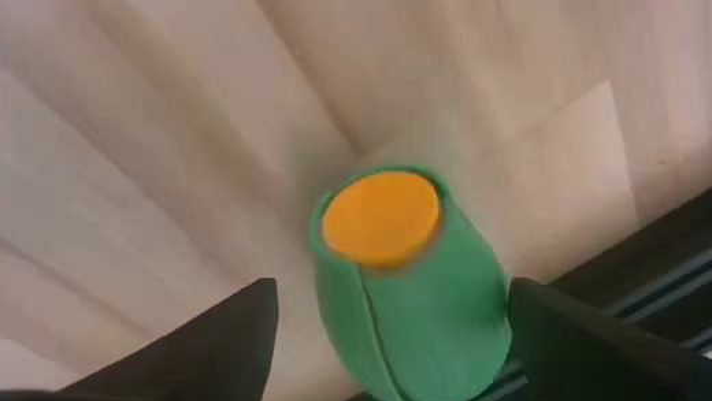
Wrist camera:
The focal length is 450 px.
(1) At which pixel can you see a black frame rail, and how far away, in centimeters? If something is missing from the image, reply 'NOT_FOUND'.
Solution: (690,262), 17 cm
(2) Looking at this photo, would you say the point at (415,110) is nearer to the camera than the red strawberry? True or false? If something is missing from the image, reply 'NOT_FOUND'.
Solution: NOT_FOUND
